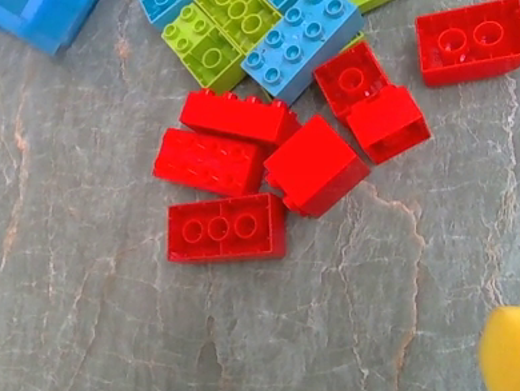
The gripper is over the red lego seen at (x=479, y=40) and must go to the light blue studded brick seen at (x=324, y=20). Which way across the image should it move, left or right?
[A] left
[B] right
[A] left
If your gaze crosses the photo side to side and lands on the red lego seen at (x=479, y=40) later than the light blue studded brick seen at (x=324, y=20), which edge is it heading toward, right or left?
[A] right
[B] left
[A] right
